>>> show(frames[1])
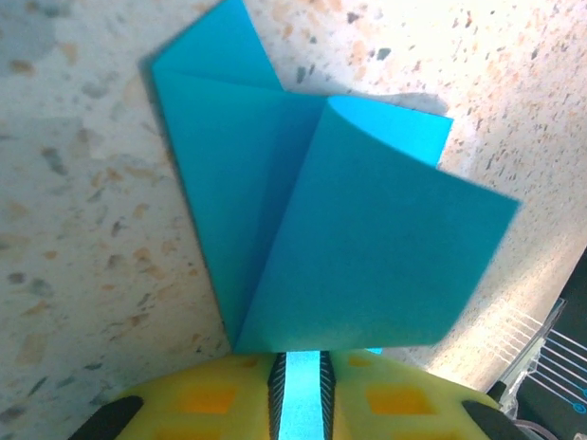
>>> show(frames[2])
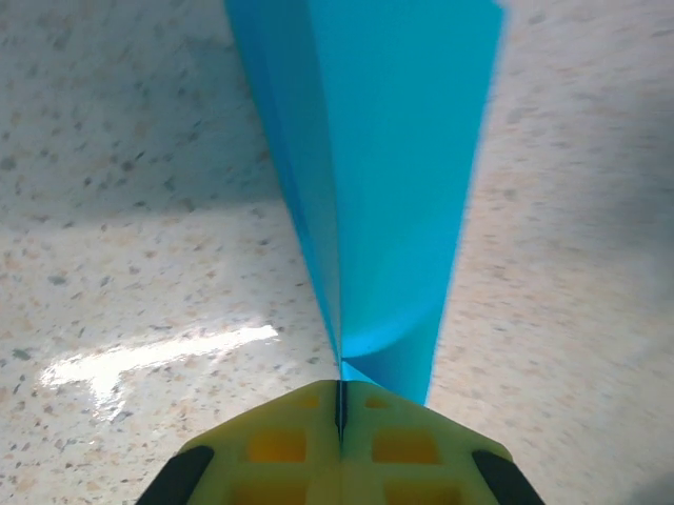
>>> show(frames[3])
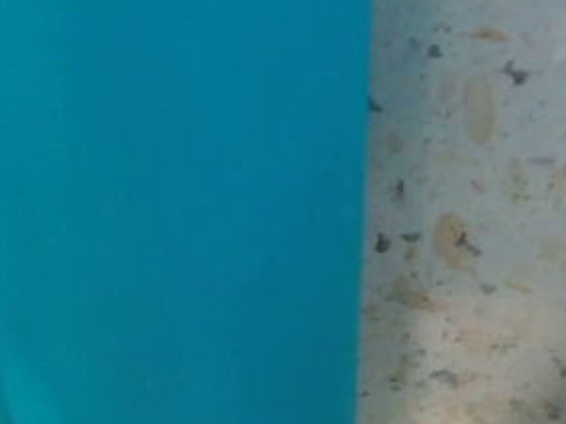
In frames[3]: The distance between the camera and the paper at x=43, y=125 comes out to 74 millimetres.
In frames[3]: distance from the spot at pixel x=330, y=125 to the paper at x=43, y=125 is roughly 27 millimetres
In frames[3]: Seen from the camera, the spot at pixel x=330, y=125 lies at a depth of 71 millimetres.
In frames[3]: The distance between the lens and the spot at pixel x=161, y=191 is 75 millimetres.
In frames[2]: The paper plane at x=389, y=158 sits 154 millimetres from the camera.
